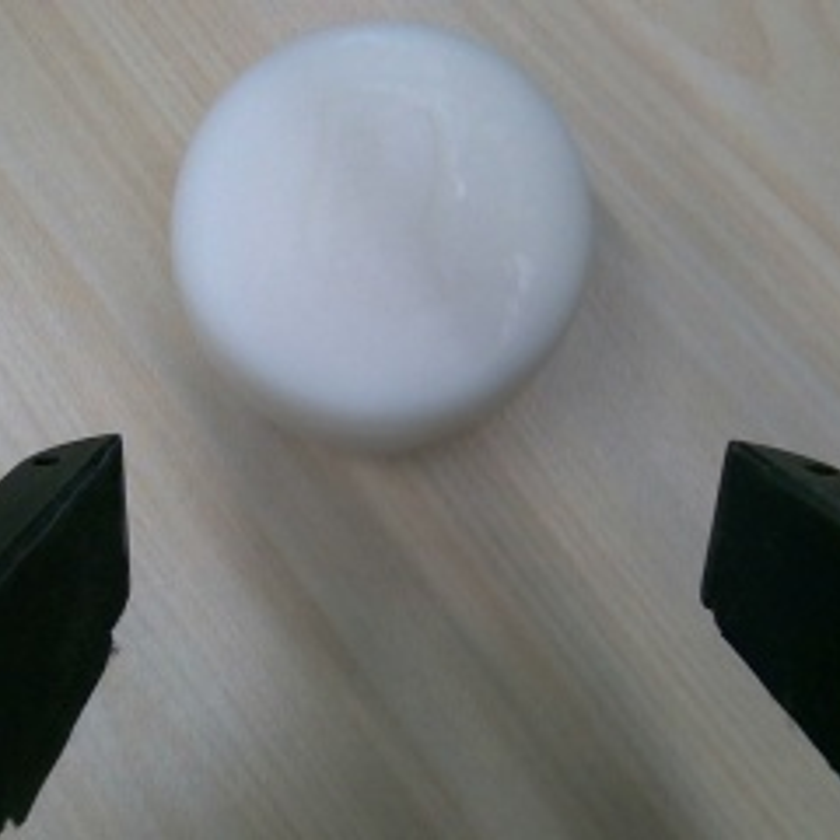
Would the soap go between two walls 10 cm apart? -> yes
